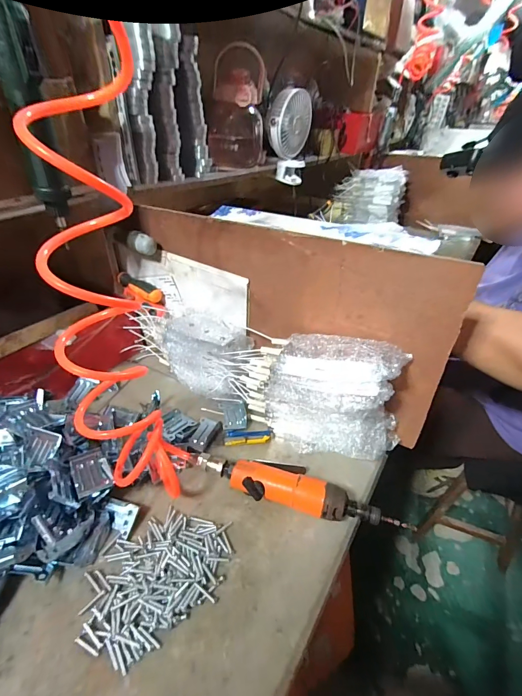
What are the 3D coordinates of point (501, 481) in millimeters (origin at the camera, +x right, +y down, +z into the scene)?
(585, 323, 817)

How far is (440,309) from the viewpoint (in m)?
0.371

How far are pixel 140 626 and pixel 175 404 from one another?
30.0 cm

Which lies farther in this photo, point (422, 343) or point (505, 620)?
point (505, 620)

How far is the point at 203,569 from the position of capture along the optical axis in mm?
352

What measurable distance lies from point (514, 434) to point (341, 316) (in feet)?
1.925

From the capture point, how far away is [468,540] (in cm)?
114.1

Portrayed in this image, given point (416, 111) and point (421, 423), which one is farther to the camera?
point (416, 111)

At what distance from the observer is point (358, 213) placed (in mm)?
1286

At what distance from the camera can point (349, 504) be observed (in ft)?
1.282

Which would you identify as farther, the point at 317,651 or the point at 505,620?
the point at 505,620

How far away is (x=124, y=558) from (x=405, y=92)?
218.7 centimetres

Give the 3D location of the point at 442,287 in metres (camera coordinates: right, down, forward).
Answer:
(0.193, -0.064, 0.359)

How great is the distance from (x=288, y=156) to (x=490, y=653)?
146.6 cm

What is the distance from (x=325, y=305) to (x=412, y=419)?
7.89 inches

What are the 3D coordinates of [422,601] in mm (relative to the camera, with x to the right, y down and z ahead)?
(485, 764, 1012)

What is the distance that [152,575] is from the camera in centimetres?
34.2

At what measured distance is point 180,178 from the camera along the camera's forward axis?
62.6 cm

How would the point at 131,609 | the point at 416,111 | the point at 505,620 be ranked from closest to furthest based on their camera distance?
the point at 131,609
the point at 505,620
the point at 416,111

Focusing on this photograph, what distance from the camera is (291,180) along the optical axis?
922 mm

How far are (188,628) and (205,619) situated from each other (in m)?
0.017

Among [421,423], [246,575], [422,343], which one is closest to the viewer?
[246,575]

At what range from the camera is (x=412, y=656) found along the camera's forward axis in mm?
918
